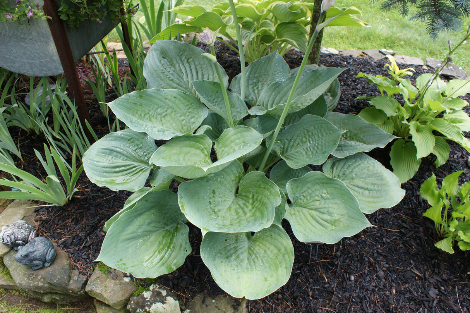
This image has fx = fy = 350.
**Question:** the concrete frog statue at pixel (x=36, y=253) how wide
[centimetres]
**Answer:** I'd say 9.1 cm.

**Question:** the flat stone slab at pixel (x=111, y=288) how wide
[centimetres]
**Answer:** I'd say 13.4 cm.

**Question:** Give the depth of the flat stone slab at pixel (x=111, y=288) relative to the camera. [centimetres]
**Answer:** About 105.0 cm.

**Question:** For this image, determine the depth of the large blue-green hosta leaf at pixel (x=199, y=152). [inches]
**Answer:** Maybe 37.8 in.

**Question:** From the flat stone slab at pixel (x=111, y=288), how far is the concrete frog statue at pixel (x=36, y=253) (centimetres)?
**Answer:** About 24.6 cm apart.

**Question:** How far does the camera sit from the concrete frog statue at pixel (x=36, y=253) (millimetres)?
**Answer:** Around 1056 mm.

